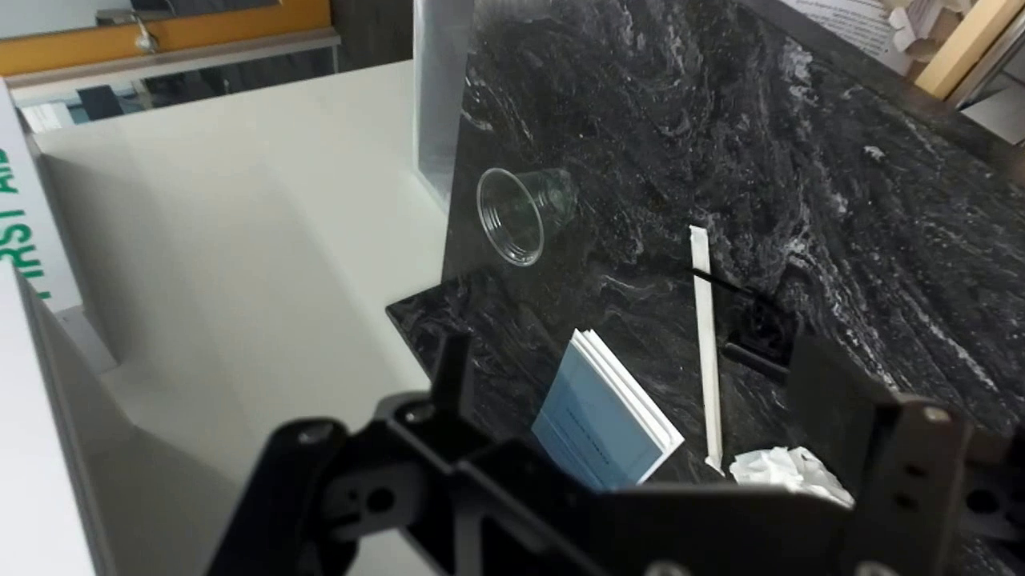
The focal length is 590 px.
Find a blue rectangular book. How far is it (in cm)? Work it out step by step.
Pixel: (606, 434)
Edges: (556, 375), (644, 479)
Size in the image = √((644 - 556)² + (479 - 375)²) = 136 px
Real size ≈ 16.1 cm
Distance = focal length · real size / size in the image = 590 · 16.1 / 136 = 69.8 cm
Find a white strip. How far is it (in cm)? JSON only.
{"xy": [699, 234], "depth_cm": 48.3}
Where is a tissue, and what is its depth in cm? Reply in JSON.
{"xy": [777, 466], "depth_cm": 46.9}
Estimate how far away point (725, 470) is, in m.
0.574
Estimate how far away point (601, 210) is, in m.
0.590
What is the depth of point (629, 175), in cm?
53.8
